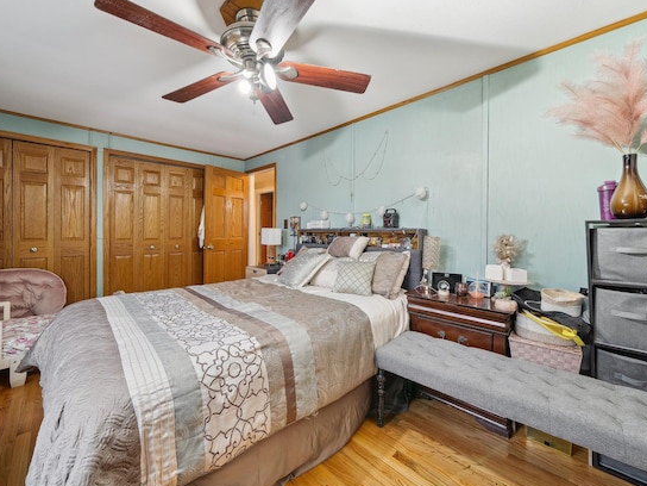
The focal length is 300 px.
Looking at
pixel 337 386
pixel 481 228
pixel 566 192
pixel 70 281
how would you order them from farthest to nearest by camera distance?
pixel 70 281
pixel 481 228
pixel 566 192
pixel 337 386

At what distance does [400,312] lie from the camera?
7.60 feet

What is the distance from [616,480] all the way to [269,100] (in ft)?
10.0

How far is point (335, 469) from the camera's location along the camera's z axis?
1634mm

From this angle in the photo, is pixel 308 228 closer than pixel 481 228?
No

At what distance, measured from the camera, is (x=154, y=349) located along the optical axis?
4.36ft

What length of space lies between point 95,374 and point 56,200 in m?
3.69

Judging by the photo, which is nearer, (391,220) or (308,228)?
(391,220)

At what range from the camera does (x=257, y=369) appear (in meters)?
1.38

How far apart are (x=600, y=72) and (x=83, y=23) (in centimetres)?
316

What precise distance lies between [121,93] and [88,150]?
1.51 meters

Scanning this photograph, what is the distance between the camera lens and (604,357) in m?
1.62

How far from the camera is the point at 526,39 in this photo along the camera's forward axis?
2049mm

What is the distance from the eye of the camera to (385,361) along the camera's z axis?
1916 millimetres

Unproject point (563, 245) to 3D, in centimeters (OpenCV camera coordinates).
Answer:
(172, 2, 211)

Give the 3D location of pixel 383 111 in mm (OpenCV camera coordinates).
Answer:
(651, -1411, 3198)

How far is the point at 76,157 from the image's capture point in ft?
12.6

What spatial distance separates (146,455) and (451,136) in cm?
294

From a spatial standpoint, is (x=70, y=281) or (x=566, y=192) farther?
(x=70, y=281)

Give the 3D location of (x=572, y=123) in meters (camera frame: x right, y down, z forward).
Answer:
(1.50, -0.72, 1.78)

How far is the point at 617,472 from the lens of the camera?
4.92 ft

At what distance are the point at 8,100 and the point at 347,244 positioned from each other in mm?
3762

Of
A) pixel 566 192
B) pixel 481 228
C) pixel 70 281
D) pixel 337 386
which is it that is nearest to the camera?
pixel 337 386
